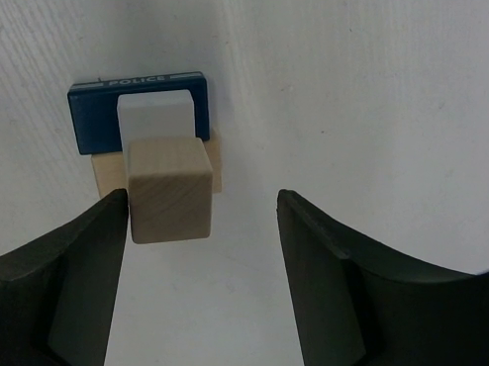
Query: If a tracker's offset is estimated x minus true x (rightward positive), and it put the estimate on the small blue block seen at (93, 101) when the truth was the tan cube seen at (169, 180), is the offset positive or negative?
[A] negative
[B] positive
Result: A
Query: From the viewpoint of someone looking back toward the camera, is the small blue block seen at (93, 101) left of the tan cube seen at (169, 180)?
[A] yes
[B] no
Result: B
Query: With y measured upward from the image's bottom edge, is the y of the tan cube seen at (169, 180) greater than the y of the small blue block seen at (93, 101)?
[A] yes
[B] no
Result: B
